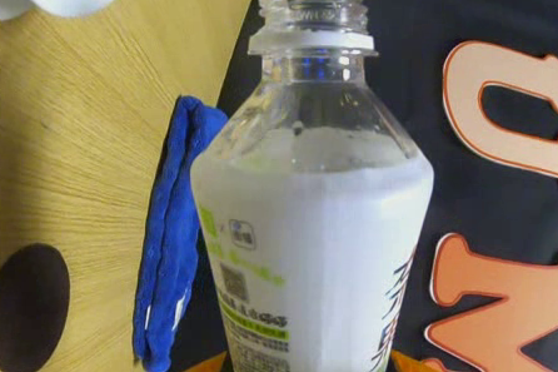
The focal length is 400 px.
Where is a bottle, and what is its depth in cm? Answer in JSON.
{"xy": [313, 244], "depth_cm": 8.2}
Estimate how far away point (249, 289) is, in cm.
9.1
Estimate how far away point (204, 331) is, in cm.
52.7
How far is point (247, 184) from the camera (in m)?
0.082
